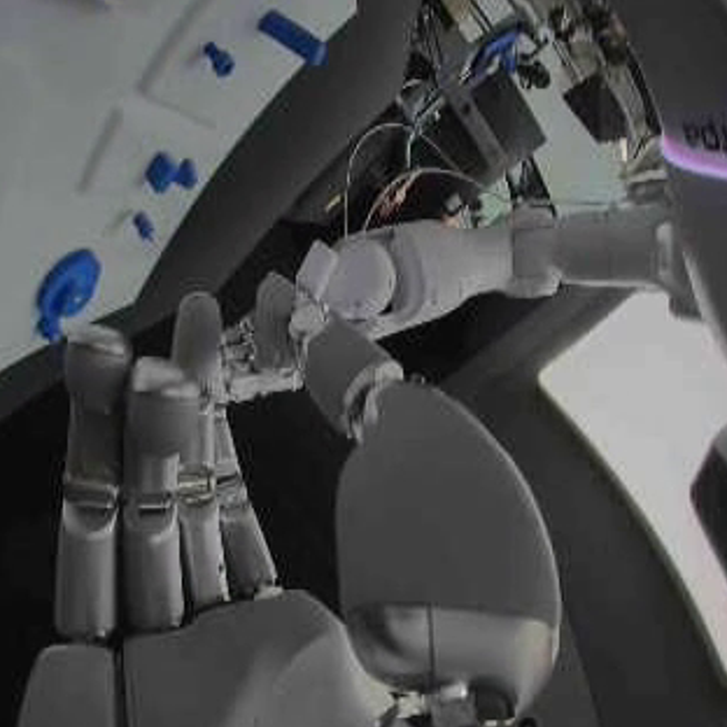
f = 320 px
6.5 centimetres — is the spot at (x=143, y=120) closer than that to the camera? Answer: no
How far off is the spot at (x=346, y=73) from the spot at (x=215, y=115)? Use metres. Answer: ~0.217 metres
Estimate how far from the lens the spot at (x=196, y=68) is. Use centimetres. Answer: ~15.4 centimetres
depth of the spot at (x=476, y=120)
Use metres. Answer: ~1.076 metres
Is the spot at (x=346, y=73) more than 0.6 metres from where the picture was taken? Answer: no
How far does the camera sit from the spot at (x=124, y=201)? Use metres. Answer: ~0.189 metres
